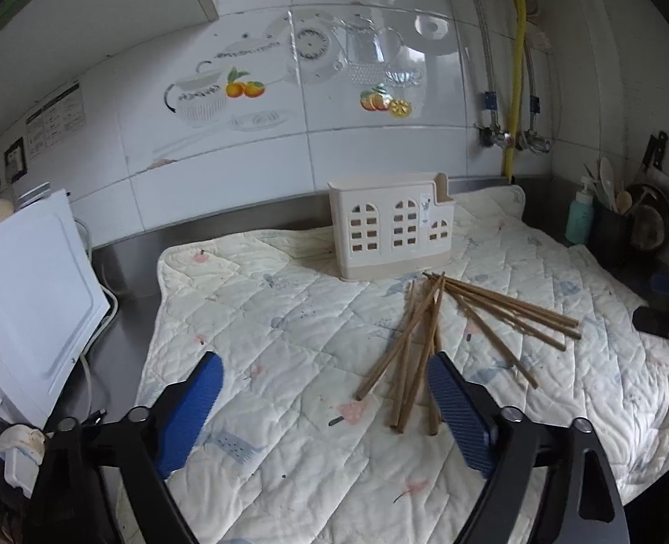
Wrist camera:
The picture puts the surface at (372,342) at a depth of 31.1 centimetres.
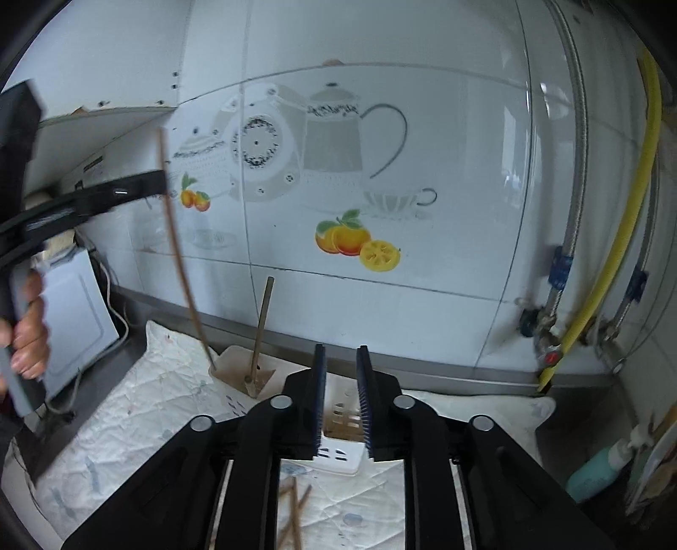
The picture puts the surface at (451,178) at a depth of 22.9 centimetres.
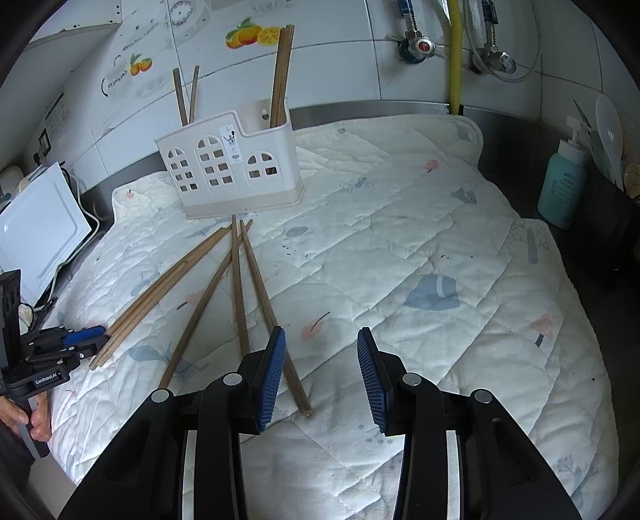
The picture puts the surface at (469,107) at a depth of 27.3 centimetres.
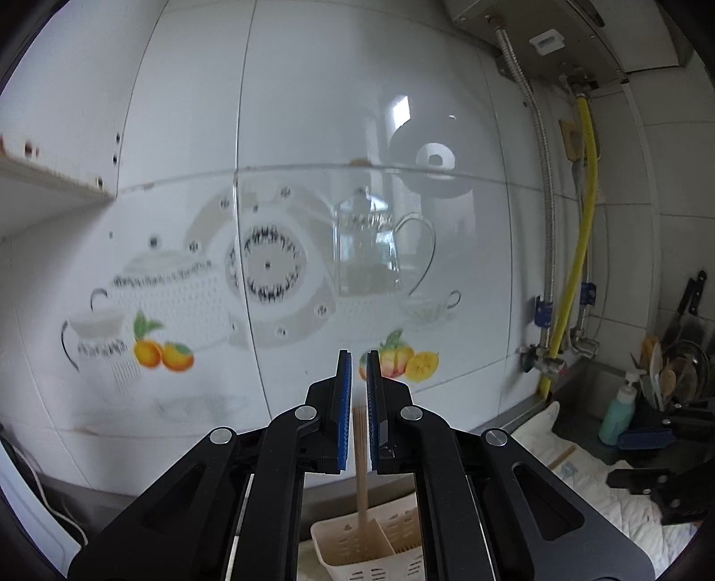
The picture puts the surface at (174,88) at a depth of 16.7 centimetres.
